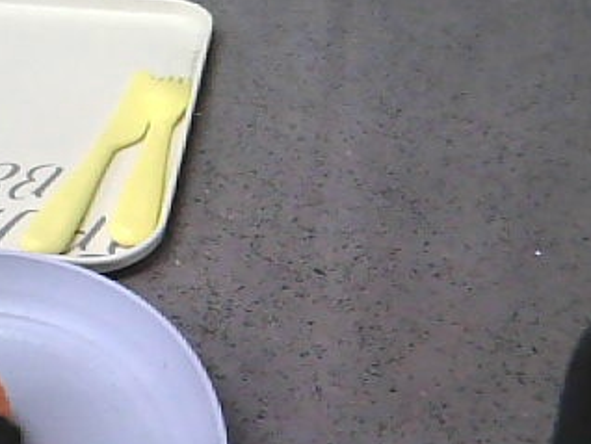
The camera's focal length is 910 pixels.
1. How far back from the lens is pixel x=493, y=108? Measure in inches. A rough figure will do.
21 in
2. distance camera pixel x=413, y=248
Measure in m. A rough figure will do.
0.44 m
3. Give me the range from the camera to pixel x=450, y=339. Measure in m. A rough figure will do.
0.40 m
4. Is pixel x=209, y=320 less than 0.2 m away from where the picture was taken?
no
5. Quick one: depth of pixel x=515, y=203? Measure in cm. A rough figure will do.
47 cm
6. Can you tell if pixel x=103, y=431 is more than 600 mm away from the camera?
no
